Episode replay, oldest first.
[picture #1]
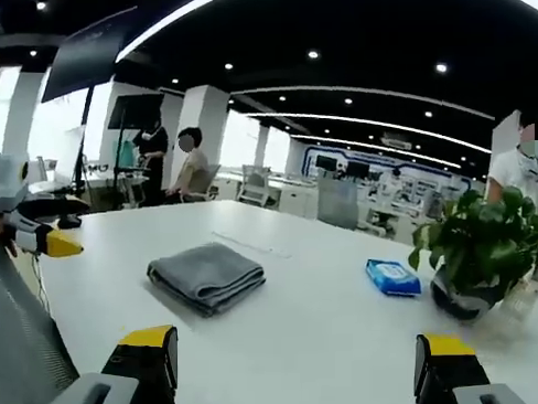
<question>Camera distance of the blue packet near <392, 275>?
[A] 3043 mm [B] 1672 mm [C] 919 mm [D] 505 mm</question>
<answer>[D]</answer>
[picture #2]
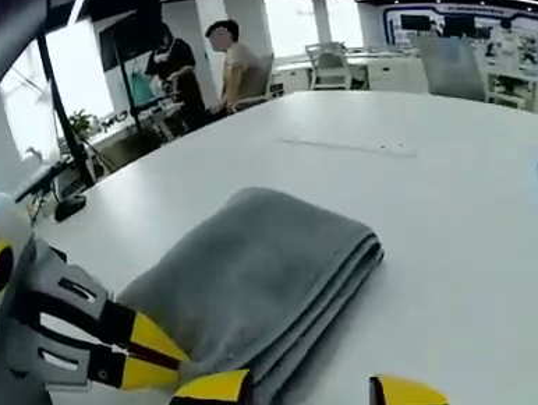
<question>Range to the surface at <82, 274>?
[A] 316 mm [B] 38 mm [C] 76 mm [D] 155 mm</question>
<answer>[D]</answer>
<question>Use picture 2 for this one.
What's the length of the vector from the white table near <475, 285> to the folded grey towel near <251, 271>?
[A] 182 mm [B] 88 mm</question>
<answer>[A]</answer>
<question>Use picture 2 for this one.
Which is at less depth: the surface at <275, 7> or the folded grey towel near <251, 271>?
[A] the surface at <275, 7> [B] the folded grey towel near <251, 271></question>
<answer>[B]</answer>
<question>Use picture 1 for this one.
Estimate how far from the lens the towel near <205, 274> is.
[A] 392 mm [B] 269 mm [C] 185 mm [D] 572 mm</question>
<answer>[A]</answer>
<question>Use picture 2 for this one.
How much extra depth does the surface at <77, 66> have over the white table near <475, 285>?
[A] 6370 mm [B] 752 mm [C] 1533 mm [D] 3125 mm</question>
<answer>[D]</answer>
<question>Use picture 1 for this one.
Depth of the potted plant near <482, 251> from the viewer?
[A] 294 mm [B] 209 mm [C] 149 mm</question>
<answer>[A]</answer>
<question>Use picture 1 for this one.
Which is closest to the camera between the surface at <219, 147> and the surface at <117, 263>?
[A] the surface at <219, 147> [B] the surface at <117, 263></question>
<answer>[B]</answer>
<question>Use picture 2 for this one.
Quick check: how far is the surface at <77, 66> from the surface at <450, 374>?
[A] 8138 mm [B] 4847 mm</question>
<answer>[B]</answer>
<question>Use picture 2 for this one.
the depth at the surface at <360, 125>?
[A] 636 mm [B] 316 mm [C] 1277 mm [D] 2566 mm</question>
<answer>[A]</answer>
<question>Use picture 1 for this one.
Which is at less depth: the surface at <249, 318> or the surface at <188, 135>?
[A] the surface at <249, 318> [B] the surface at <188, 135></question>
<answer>[A]</answer>
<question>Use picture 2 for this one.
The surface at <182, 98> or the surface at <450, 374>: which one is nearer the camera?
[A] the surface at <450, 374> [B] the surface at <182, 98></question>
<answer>[A]</answer>
